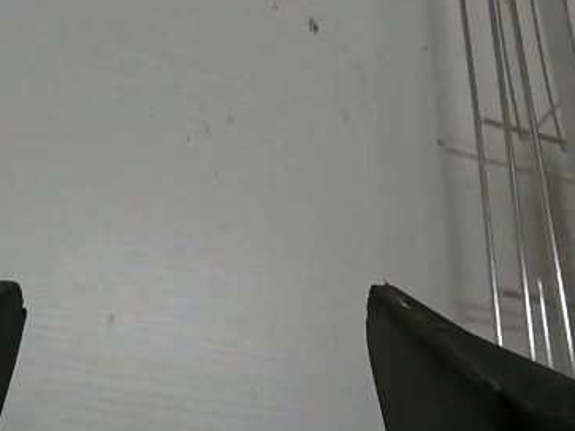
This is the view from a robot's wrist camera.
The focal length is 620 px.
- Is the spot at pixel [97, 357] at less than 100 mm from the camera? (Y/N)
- N.
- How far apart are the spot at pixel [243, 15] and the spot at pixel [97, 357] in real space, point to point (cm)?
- They're about 22.5 cm apart.
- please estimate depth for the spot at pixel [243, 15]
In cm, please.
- Close to 38.1 cm.
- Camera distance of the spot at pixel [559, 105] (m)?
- Estimated at 0.438 m.
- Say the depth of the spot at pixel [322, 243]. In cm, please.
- It's roughly 33.7 cm from the lens.
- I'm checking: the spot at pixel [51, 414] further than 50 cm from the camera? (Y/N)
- N.
